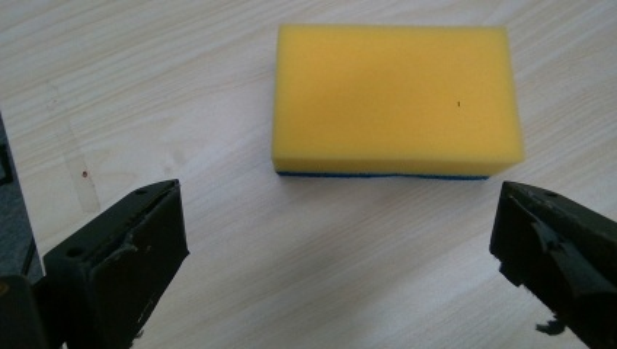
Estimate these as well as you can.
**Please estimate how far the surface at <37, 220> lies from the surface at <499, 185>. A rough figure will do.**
approx 245 millimeters

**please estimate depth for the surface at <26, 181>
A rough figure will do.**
The depth is 173 millimeters.

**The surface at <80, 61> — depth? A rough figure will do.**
I'd say 192 millimeters.

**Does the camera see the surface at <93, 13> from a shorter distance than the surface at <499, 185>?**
No.

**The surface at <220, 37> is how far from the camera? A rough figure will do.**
That's 194 millimeters.

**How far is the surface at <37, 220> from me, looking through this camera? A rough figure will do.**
I'd estimate 167 millimeters.

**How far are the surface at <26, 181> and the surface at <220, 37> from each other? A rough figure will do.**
My estimate is 136 millimeters.

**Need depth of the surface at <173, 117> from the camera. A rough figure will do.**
Roughly 180 millimeters from the viewpoint.

